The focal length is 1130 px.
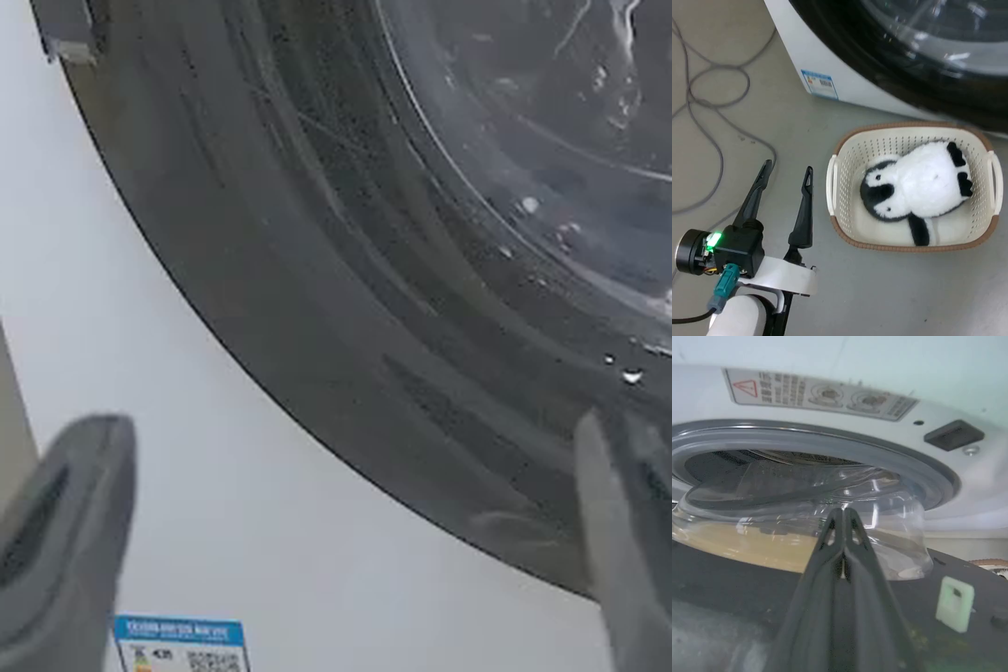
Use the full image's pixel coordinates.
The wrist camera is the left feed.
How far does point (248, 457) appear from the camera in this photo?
0.480 metres

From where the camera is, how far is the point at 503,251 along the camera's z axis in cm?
41.0

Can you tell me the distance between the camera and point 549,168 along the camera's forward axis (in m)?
0.421

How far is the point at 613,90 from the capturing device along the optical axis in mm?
414

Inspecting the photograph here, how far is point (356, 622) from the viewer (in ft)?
1.741

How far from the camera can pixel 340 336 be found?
406 mm

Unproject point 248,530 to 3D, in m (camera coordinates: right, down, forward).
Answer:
(-0.040, 0.090, 0.506)

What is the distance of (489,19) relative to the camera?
39.7 centimetres

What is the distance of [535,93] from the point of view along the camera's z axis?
16.18 inches

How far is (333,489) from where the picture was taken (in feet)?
1.588
